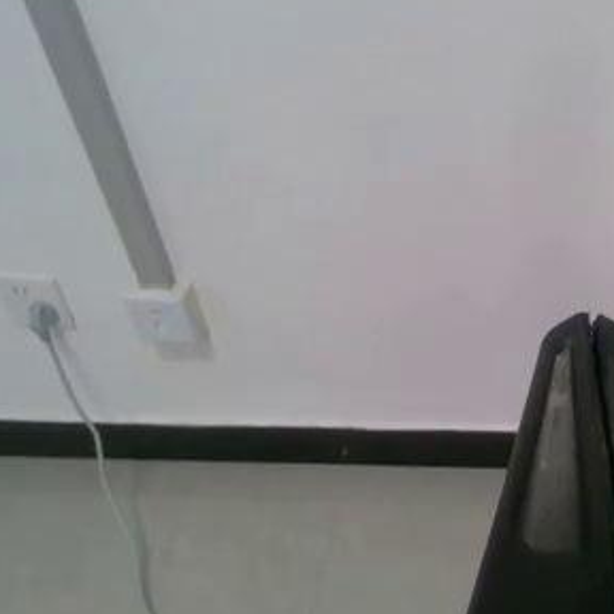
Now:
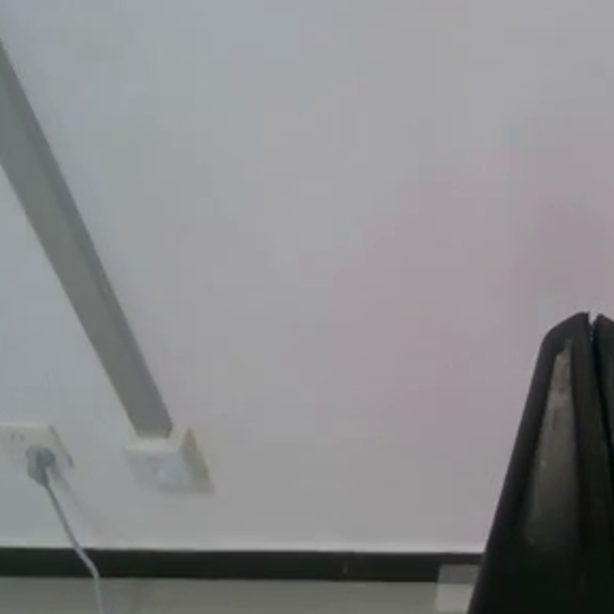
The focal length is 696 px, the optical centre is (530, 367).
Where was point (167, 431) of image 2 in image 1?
[169, 282]
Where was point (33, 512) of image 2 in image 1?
[36, 382]
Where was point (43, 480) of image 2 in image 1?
[46, 338]
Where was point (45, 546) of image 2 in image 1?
[51, 420]
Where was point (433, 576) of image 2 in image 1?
[434, 459]
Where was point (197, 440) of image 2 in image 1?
[199, 297]
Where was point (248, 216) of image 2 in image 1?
[254, 30]
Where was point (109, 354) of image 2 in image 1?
[115, 187]
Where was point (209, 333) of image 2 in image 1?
[215, 167]
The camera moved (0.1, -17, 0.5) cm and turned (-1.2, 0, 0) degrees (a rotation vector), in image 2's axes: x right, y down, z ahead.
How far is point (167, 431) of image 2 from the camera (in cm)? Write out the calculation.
Match in image 1: (169, 282)
Lens distortion: small
Without the rotation = (169, 282) rotated by (1.2, 0, 0) degrees = (168, 267)
Disparity in y = 267 − 431 = -164 px
Pixels from centre = 267 − 367 = -100 px
Depth = (focal length × move down − pixels from centre × move ahead) ÷ disparity = (696 × (-17) − (-100) × 0.5) ÷ (-164) = (-11832 − (-50)) ÷ (-164) = -11782 ÷ (-164) = 71.8 cm
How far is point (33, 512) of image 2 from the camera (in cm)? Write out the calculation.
Match in image 1: (36, 382)
Lens distortion: small
Without the rotation = (36, 382) rotated by (1.2, 0, 0) degrees = (36, 367)
Disparity in y = 367 − 512 = -145 px
Pixels from centre = 367 − 367 = 0 px
Depth = (focal length × move down − pixels from centre × move ahead) ÷ disparity = (696 × (-17) − 0 × 0.5) ÷ (-145) = (-11832 − 0) ÷ (-145) = -11832 ÷ (-145) = 81.6 cm
